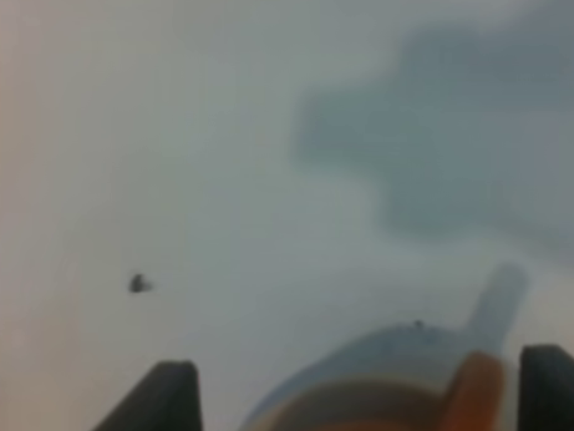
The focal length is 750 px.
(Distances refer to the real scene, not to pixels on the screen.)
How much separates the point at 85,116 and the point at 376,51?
103 mm

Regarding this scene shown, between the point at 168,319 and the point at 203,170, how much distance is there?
5.1 cm

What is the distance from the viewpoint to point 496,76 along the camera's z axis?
23.8 centimetres

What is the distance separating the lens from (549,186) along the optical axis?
0.23 metres

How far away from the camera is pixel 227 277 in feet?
0.82

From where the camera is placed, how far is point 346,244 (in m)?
0.24

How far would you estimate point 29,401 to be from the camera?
0.10 metres

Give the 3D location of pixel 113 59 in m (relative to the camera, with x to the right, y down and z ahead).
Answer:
(-0.060, -0.054, 0.263)

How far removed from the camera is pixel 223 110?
25.4cm

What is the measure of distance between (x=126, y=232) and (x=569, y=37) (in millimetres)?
158

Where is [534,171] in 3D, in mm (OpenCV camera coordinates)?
(78, -14, 235)

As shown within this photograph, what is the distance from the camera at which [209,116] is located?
0.26 m

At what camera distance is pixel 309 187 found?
0.811ft

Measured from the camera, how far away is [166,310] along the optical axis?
0.25 meters

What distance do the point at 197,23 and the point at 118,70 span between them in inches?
1.25

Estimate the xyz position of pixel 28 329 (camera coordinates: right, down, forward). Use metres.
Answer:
(-0.088, 0.039, 0.262)

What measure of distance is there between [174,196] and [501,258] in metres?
0.11

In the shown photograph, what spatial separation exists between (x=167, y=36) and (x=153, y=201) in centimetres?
5.7
